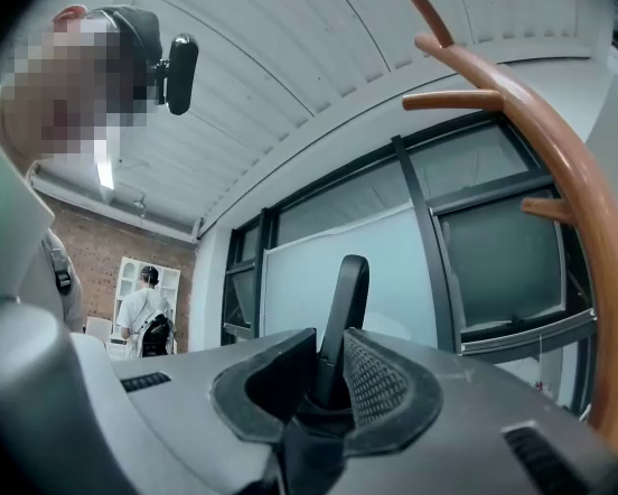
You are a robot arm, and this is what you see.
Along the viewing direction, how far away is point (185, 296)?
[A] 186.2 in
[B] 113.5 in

B

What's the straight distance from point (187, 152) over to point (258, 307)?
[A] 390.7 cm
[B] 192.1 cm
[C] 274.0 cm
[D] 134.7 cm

B

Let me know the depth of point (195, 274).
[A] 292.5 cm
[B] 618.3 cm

A

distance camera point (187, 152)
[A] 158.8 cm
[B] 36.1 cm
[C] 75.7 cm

A

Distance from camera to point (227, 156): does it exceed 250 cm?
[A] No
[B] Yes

A

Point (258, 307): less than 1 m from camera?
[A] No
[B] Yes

A

